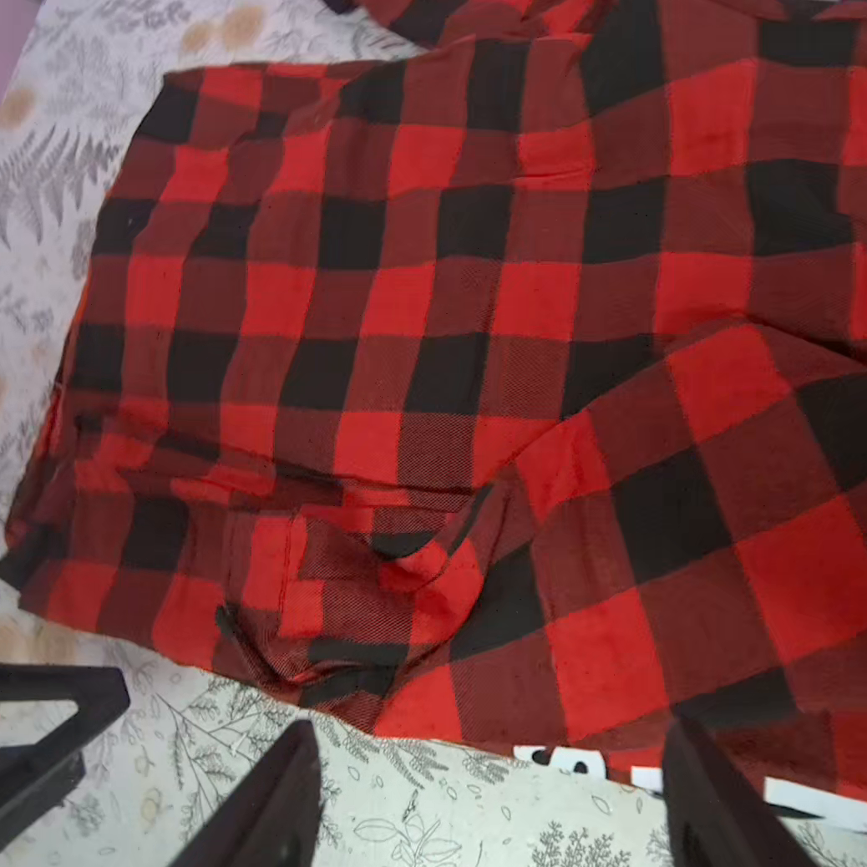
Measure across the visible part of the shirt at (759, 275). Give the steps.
True span ≈ 30.3 cm
Opposite edges: (648, 765), (822, 3)
Span in the image = √((822 − 648)² + (765 − 3)²) = 782 px
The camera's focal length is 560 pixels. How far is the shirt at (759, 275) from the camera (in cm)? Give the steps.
Distance = focal length × true span / span in the image = 560 × 30.3 / 782 = 21.7 cm
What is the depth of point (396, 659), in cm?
23.9
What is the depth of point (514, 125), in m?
0.301
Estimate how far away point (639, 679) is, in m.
0.202
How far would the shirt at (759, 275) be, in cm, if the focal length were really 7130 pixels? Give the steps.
Distance = focal length × true span / span in the image = 7130 × 30.3 / 782 = 276.3 cm
